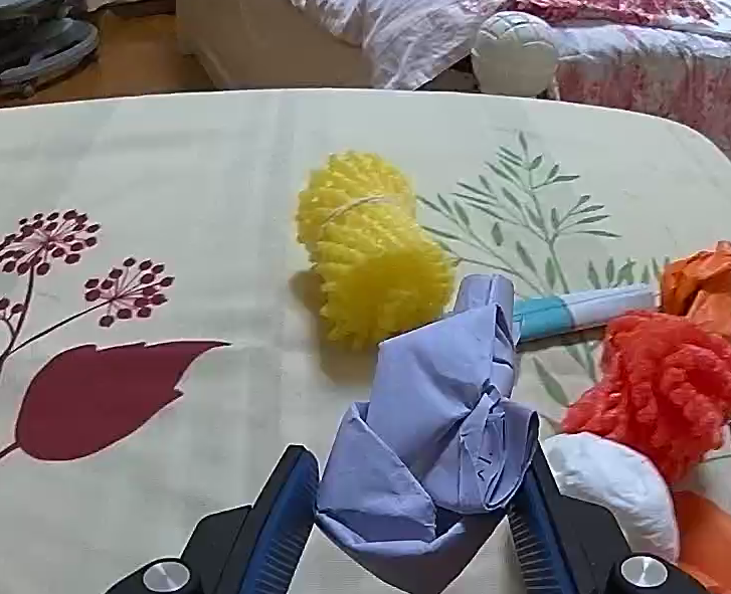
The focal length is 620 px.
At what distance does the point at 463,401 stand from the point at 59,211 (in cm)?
26.3

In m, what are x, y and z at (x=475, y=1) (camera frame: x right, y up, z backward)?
(0.121, 0.338, -0.639)

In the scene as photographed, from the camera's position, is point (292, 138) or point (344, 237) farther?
point (292, 138)

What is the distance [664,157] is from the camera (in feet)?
1.264

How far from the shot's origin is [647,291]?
248mm

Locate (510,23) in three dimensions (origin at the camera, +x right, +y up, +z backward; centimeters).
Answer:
(14.3, 27.7, -56.8)

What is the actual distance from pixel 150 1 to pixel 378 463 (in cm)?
293.0

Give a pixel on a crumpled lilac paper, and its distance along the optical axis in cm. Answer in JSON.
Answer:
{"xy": [441, 433], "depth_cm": 10.5}

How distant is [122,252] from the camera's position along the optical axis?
0.269 meters

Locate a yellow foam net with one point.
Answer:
(364, 252)

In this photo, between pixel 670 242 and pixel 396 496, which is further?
pixel 670 242

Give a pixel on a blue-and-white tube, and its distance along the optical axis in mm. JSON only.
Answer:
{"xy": [585, 309], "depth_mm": 243}

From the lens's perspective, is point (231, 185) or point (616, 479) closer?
point (616, 479)

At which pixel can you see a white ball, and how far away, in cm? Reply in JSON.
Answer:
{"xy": [514, 52], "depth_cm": 57.9}

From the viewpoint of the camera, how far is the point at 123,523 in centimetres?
17.2

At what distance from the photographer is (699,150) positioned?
1.333 feet

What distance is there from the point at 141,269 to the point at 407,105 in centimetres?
22.0

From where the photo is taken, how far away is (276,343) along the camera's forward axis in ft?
0.763

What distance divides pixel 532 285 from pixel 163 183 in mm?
196

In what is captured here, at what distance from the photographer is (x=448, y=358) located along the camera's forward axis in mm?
114

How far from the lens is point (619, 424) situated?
0.166 m
